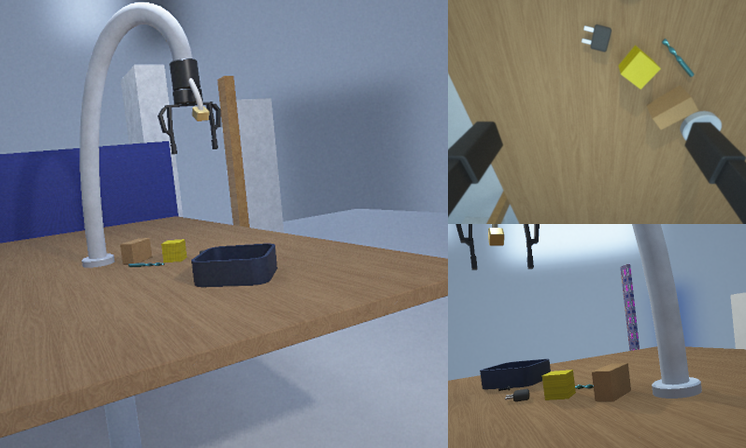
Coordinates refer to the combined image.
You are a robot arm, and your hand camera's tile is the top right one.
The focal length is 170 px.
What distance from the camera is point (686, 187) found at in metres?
0.581

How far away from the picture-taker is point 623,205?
0.648 m

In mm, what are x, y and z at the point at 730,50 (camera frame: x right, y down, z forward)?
(263, -121, 341)

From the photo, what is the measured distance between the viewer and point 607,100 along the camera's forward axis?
1.333ft

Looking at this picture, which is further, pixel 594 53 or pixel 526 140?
pixel 526 140

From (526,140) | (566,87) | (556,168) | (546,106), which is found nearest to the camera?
(566,87)

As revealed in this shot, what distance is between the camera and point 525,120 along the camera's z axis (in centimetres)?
44.4

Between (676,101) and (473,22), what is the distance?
0.423m

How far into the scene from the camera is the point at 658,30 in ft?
1.063

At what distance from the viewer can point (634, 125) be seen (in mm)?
444

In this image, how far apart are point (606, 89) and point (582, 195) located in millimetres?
421

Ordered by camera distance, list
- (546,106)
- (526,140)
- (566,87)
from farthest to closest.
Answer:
(526,140)
(546,106)
(566,87)

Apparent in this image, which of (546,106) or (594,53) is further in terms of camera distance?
(546,106)

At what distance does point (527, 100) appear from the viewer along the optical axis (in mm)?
410

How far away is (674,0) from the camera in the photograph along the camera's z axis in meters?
0.298

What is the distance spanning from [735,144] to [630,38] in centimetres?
41.3

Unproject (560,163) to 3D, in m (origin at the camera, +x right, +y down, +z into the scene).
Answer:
(-0.111, 0.159, 0.530)

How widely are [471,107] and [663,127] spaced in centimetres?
46.0

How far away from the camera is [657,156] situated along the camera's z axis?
505 millimetres

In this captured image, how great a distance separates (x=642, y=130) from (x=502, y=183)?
506 mm

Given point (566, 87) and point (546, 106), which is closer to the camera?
point (566, 87)

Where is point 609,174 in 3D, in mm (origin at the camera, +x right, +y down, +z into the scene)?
(41, 200, 553)

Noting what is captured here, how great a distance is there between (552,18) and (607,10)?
0.333 ft
